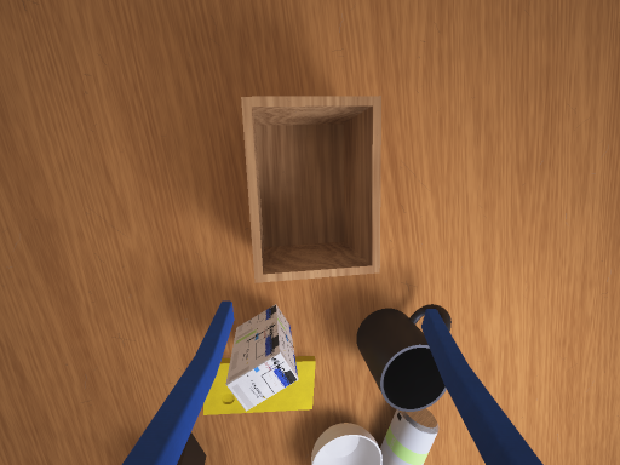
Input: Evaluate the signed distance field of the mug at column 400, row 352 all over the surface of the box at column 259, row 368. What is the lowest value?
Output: 9 cm
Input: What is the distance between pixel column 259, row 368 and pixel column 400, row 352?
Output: 14 cm
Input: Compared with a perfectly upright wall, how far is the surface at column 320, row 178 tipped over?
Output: 90 degrees
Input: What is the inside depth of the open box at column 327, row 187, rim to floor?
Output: 10 cm
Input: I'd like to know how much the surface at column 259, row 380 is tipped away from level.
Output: 0 degrees
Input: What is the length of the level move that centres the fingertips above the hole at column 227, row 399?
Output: 22 cm
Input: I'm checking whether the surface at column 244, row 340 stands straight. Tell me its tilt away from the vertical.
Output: 0 degrees
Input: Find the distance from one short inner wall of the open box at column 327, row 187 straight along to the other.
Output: 13 cm
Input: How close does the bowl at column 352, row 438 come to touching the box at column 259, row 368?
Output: 14 cm
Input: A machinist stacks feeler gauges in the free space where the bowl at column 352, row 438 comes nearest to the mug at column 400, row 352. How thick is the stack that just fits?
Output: 8 cm
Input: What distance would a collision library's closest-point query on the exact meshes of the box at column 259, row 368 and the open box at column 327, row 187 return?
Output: 7 cm
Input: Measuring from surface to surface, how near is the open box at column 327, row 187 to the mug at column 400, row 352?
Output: 9 cm
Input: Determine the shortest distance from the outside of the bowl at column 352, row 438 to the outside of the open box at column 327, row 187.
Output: 23 cm
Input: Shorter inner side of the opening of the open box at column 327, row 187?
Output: 9 cm
